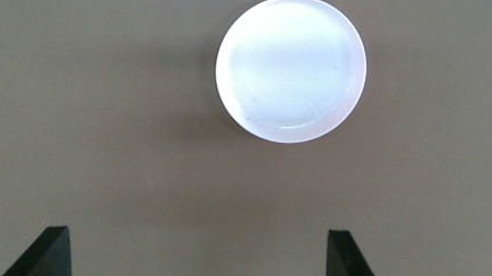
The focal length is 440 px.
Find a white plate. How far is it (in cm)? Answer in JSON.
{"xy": [292, 59], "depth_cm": 54.9}
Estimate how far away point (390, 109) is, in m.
0.568
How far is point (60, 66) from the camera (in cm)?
55.3
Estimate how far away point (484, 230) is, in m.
0.609
